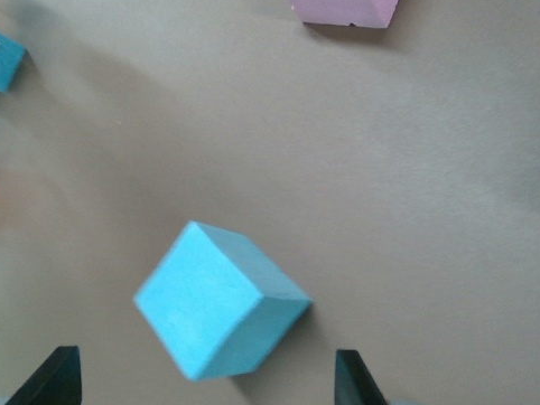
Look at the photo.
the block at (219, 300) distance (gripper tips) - 0.06 m
